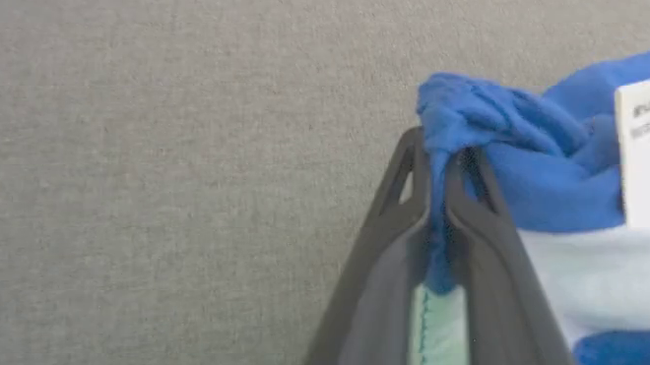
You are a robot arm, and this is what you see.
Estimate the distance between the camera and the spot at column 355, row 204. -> Estimated at 202 millimetres.
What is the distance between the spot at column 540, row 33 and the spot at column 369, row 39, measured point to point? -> About 101 millimetres, straight-line.
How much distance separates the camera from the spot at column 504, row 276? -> It's roughly 68 millimetres from the lens.
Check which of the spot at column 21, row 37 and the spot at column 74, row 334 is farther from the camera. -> Probably the spot at column 21, row 37.
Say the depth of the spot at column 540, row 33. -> It's about 253 millimetres away.
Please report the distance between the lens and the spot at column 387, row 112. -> About 223 millimetres from the camera.
